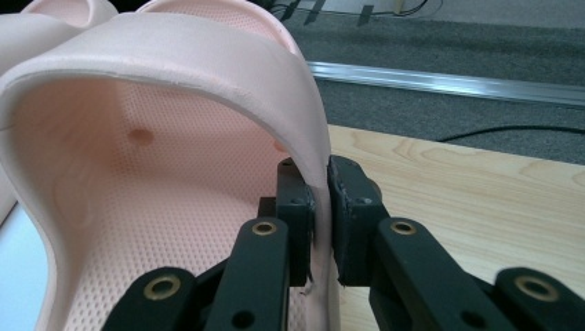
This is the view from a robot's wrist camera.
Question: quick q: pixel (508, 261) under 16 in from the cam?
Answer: Yes.

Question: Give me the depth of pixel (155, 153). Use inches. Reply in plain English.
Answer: It's about 6.7 in away.

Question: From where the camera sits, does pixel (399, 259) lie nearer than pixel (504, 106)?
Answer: Yes.

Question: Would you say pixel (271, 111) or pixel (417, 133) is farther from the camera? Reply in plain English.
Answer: Pixel (417, 133) is the farther one.

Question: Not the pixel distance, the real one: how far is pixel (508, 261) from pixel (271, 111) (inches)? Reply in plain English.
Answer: About 11.4 in.

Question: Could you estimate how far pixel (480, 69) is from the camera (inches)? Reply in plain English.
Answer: It's 44.7 in away.

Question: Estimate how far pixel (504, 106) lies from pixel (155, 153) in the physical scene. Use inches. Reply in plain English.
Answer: Estimated: 47.9 in.

